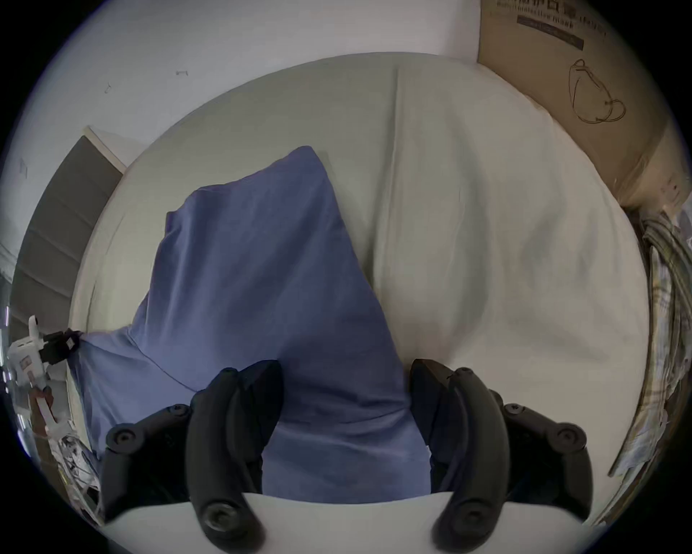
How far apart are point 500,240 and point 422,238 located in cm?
5.4

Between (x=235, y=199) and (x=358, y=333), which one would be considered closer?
(x=358, y=333)

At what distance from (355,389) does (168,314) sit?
160 millimetres

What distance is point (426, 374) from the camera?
8.5cm

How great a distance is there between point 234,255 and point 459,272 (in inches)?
5.77

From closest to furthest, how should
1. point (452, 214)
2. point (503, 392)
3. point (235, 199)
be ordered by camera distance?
1. point (503, 392)
2. point (452, 214)
3. point (235, 199)

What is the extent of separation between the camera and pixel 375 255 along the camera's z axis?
0.373ft

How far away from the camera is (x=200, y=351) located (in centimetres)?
11.5

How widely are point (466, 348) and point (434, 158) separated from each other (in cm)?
13.8

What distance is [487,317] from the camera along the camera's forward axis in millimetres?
92

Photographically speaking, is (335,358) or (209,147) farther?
(209,147)

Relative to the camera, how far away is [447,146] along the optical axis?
0.138 meters

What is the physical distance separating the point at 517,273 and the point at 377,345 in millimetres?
95

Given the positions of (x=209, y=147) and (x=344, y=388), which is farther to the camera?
(x=209, y=147)

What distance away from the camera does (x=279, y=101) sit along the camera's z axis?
231 millimetres

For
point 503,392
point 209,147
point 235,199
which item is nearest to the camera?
point 503,392

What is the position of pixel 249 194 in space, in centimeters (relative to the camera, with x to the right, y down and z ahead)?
(-7.9, -6.8, 14.7)

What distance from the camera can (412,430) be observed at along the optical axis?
0.088 meters

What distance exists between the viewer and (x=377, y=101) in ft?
0.597

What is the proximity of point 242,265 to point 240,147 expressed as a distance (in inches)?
6.49

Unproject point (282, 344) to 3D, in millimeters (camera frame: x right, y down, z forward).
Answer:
(-37, 39, 110)

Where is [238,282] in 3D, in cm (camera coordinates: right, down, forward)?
(-7.2, 0.4, 12.6)

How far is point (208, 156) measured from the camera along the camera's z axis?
202 mm
